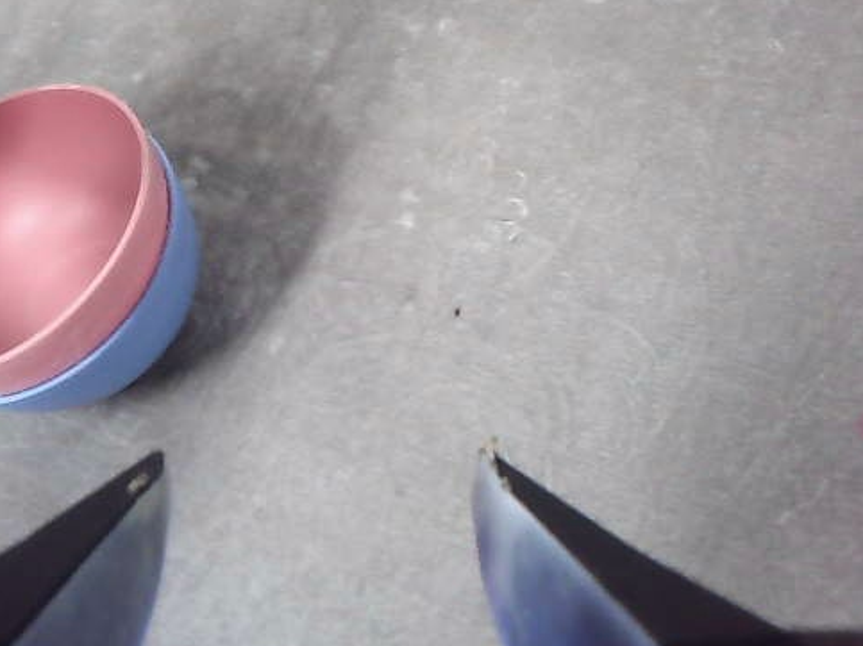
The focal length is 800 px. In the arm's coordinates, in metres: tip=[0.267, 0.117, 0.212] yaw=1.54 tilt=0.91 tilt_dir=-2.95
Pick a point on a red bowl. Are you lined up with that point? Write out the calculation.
Red bowl: pixel (8, 232)
Spot straight below the gripper: (466, 638)
Error right in the picture ≈ -0.209 m
Error up in the picture ≈ 0.193 m
Picture right, in the arm's axes = (cos(yaw), sin(yaw)) = (cos(1.54), sin(1.54)) = (0.031, 1.000)
Picture up, in the arm's axes = (-sin(yaw), cos(yaw)) = (-1.000, 0.031)
Move = error right · picture right + error up · picture up = -0.209 · (0.031, 1.000) + 0.193 · (-1.000, 0.031) = (-0.199, -0.203) m
New position = tip + move = (0.267, 0.117) + (-0.199, -0.203) = (0.068, -0.086) m
Length of the move = √((-0.199)² + (-0.203)²) = 0.284 m
Lined up (within 0.02 m)? 0.284 ≥ 0.02, so no
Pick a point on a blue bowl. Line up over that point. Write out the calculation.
Blue bowl: pixel (124, 348)
Spot straight below the gripper: (466, 638)
Error right in the picture ≈ -0.118 m
Error up in the picture ≈ 0.101 m
Picture right, in the arm's axes = (cos(yaw), sin(yaw)) = (cos(1.54), sin(1.54)) = (0.031, 1.000)
Picture up, in the arm's axes = (-sin(yaw), cos(yaw)) = (-1.000, 0.031)
Move = error right · picture right + error up · picture up = -0.118 · (0.031, 1.000) + 0.101 · (-1.000, 0.031) = (-0.105, -0.115) m
New position = tip + move = (0.267, 0.117) + (-0.105, -0.115) = (0.162, 0.002) m
Length of the move = √((-0.105)² + (-0.115)²) = 0.156 m
Lined up to begin with (within 0.02 m)? 0.156 ≥ 0.02, so no
